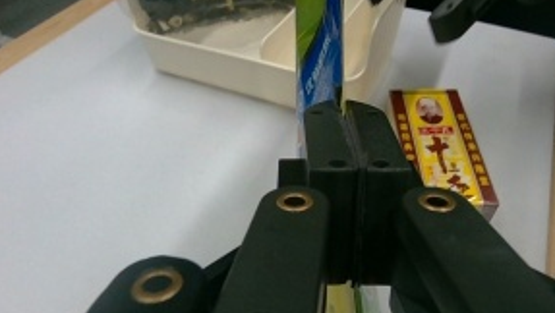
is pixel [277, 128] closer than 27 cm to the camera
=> nope
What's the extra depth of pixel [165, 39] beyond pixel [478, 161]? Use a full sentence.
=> Compared with pixel [478, 161], pixel [165, 39] is farther from the lens by 8.1 cm.
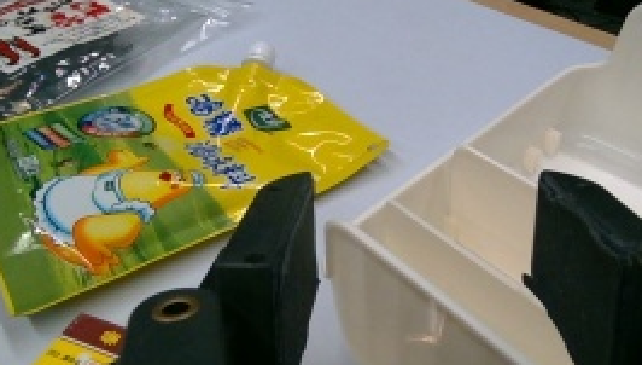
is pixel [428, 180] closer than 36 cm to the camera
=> yep
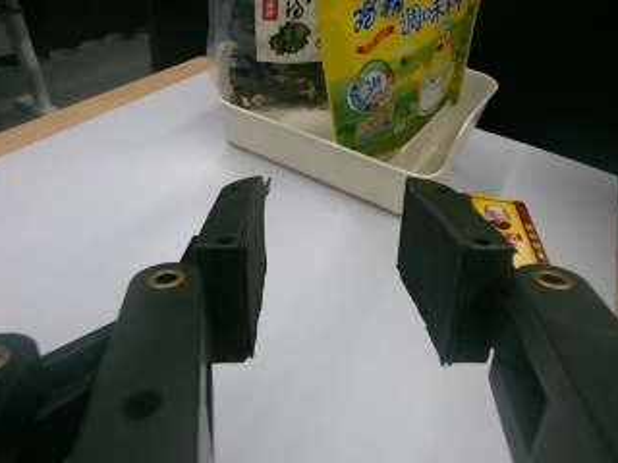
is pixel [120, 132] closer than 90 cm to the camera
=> yep
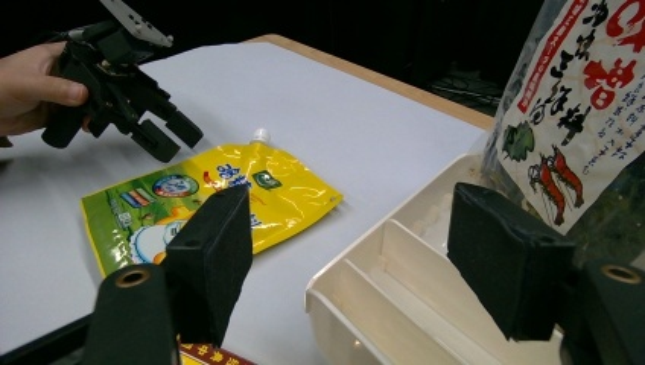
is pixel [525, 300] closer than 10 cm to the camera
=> yep
